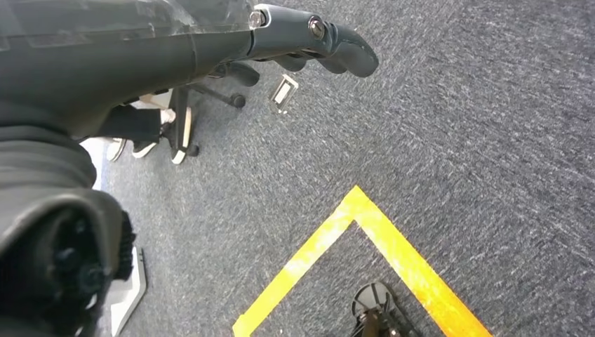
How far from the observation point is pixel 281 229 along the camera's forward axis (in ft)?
3.198

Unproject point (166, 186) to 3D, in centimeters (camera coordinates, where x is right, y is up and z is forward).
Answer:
(-75.3, -9.4, 175.4)

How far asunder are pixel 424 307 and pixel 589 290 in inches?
10.01

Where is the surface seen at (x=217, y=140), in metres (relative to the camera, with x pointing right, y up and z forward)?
(-0.381, 0.141, 1.455)

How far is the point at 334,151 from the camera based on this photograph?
89.2cm

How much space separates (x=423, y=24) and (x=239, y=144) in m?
0.825

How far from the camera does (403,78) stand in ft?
2.533

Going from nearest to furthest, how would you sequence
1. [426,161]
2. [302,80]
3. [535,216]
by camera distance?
1. [535,216]
2. [426,161]
3. [302,80]

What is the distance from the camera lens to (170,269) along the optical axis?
4.831ft

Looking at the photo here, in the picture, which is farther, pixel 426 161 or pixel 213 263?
pixel 213 263

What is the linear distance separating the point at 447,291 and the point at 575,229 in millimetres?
229

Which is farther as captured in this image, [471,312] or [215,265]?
[215,265]

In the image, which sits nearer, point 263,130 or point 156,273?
point 263,130

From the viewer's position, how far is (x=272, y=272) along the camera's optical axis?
0.954 meters

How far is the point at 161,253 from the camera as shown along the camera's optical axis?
158.5 centimetres

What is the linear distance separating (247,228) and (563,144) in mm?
911

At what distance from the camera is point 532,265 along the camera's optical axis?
0.495 m

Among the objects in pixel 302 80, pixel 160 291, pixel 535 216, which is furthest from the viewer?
pixel 160 291

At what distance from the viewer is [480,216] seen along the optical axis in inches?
22.37

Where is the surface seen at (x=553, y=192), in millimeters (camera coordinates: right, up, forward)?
(427, -37, 499)

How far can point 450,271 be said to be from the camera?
582 mm

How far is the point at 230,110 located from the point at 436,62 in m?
0.969

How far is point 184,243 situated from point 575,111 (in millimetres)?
1436
